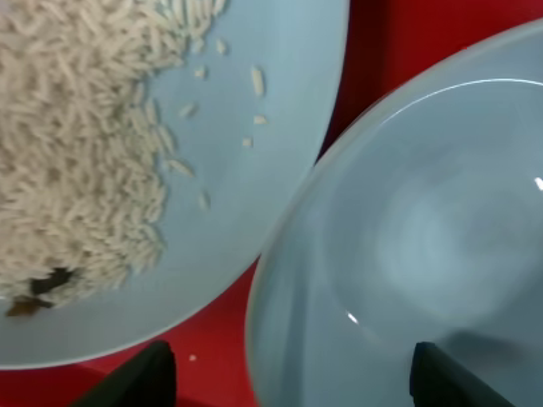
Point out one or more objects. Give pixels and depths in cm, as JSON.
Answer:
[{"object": "light blue bowl", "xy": [496, 231], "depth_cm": 12.2}]

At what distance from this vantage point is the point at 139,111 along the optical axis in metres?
0.114

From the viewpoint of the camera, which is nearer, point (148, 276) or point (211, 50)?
point (211, 50)

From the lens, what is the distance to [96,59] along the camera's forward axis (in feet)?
0.357

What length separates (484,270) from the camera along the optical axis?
12.6 cm

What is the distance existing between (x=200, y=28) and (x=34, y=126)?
0.051 meters

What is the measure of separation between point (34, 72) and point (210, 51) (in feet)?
0.146

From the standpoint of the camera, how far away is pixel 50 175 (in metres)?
0.121

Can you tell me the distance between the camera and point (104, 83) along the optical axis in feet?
0.364

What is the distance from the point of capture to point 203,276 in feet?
0.417

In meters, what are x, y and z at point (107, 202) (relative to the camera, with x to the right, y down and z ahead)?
(-0.046, 0.000, 0.125)

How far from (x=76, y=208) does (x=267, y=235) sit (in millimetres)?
56

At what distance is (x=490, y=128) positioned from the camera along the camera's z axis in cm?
10.8

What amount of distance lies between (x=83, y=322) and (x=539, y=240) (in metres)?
0.140

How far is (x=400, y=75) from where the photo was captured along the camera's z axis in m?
0.109

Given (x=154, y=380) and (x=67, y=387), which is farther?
(x=67, y=387)

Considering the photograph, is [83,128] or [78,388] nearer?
[83,128]

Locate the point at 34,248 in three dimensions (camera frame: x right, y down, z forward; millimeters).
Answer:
(-71, 14, 132)
